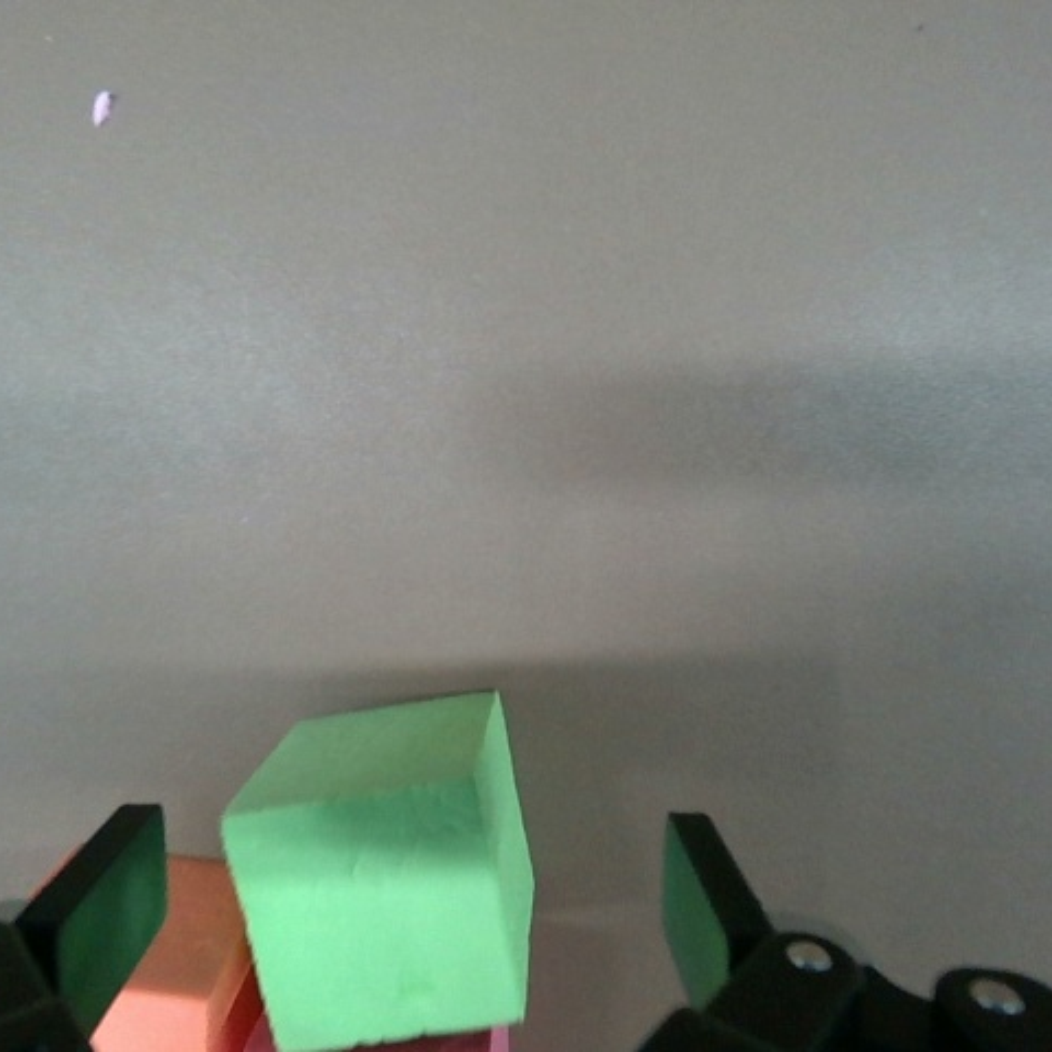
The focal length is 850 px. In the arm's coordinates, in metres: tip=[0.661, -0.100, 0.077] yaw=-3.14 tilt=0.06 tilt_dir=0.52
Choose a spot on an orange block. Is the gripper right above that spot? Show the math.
Orange block: at (191, 998)
Where the gripper would land: (427, 807)
Error right in the image ~ -0.058 m
Error up in the image ~ -0.050 m
Image right, in the arm's axes = (cos(yaw), sin(yaw)) = (cos(-3.14), sin(-3.14)) = (-1.000, -0.002)
Image up, in the arm's axes = (-sin(yaw), cos(yaw)) = (0.002, -1.000)
Move = error right * image right + error up * image up = -0.058 * (-1.000, -0.002) + (-0.050) * (0.002, -1.000) = (0.058, 0.050) m
Goal = tip + move = (0.661, -0.100) + (0.058, 0.050) = (0.719, -0.050) m
Distance to move = sqrt(0.058**2 + 0.050**2) = 0.077 m
Lined up (within 0.02 m)? 0.077 >= 0.02, so no
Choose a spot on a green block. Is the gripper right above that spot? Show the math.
Green block: at (378, 853)
Where the gripper would land: (427, 807)
Error right in the image ~ -0.012 m
Error up in the image ~ -0.011 m
Image right, in the arm's axes = (cos(yaw), sin(yaw)) = (cos(-3.14), sin(-3.14)) = (-1.000, -0.002)
Image up, in the arm's axes = (-sin(yaw), cos(yaw)) = (0.002, -1.000)
Move = error right * image right + error up * image up = -0.012 * (-1.000, -0.002) + (-0.011) * (0.002, -1.000) = (0.012, 0.011) m
Goal = tip + move = (0.661, -0.100) + (0.012, 0.011) = (0.673, -0.089) m
Distance to move = sqrt(0.012**2 + 0.011**2) = 0.016 m
Lined up (within 0.02 m)? 0.016 < 0.02, so yes
